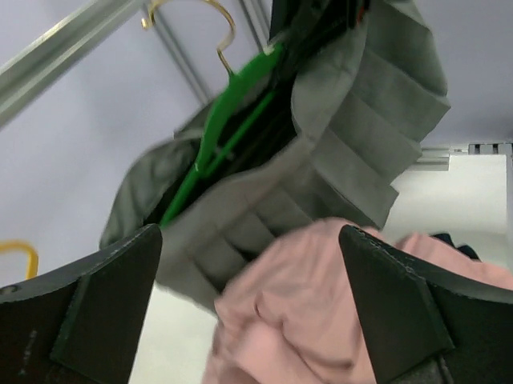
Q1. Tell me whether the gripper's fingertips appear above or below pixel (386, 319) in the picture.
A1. The gripper's fingertips appear above pixel (386, 319) in the picture.

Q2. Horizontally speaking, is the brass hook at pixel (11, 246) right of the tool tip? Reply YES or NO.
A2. NO

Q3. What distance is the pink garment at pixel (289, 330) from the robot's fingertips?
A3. The gap is 4.6 in.

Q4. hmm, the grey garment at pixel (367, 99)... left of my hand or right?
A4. Pretty sure it's right.

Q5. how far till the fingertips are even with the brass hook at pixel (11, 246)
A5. Close to 4.2 in.

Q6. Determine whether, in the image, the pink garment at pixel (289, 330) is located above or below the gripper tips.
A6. In the image, the pink garment at pixel (289, 330) is below the gripper tips.

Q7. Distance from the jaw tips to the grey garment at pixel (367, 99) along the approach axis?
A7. 10.8 in more.

